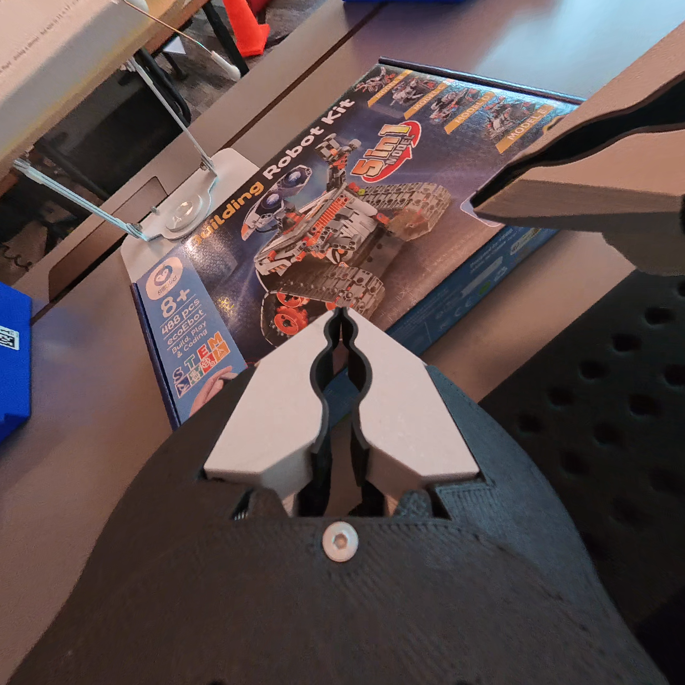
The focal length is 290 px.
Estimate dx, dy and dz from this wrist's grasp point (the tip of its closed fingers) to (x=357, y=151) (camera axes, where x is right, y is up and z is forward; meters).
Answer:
(0.011, 0.134, 0.073)

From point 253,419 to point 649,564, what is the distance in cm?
16.8

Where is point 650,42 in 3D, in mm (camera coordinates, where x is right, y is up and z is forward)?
(252, 246, 236)

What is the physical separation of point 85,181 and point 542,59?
4.993ft

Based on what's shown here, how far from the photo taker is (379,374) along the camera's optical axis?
0.302 ft

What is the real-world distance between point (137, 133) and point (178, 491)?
61.93 inches

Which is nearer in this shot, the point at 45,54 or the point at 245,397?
the point at 245,397

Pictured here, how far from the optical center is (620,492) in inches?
5.00

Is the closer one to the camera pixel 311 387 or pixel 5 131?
pixel 311 387

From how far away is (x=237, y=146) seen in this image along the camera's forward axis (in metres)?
0.43

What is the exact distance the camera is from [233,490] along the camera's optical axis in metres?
0.06

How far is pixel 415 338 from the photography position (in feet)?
0.60

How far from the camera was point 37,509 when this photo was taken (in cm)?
28.5

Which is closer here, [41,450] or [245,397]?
[245,397]

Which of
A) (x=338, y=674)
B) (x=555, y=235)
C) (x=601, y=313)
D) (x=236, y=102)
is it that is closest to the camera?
(x=338, y=674)

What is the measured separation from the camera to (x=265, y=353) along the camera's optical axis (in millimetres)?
182

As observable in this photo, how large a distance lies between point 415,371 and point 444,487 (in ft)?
0.13

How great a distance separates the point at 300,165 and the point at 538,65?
0.25m

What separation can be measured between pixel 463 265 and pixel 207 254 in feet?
0.68

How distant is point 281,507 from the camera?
2.26 inches

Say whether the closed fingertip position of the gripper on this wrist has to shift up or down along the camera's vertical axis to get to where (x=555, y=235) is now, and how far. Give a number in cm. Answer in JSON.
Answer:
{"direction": "up", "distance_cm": 6.0}

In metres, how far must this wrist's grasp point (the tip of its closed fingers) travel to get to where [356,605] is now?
0.12

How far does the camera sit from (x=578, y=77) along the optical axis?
24.9cm

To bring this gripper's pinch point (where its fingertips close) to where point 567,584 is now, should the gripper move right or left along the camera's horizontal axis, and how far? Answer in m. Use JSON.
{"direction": "right", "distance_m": 0.037}

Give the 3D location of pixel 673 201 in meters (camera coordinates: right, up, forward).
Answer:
(0.081, 0.034, 0.070)

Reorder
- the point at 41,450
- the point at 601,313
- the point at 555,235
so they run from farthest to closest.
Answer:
the point at 41,450, the point at 555,235, the point at 601,313

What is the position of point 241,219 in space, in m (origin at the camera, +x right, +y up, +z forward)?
(-0.087, 0.106, 0.249)
